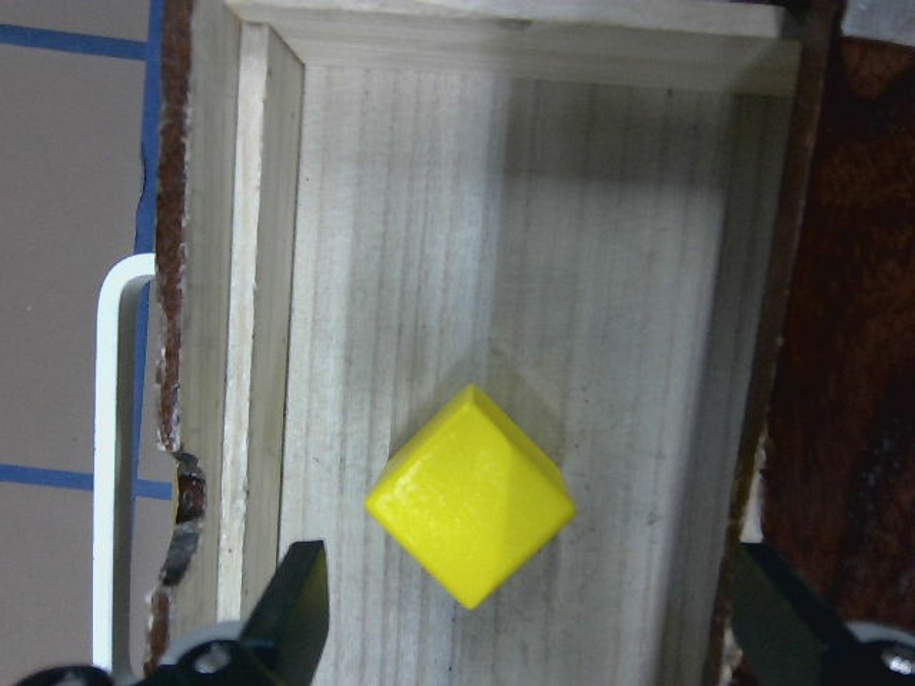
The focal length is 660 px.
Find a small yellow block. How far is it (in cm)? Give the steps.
Pixel: (468, 496)
Edge pixels: (413, 439), (531, 557)
Apparent size = sqrt((531 - 413)**2 + (557 - 439)**2) = 167 px
Actual size ~ 5.4 cm
Distance from the camera = focal length * actual size / apparent size = 660 * 5.4 / 167 = 21.3 cm
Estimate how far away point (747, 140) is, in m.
0.25
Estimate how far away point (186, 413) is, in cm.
19.4
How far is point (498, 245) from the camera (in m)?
0.25
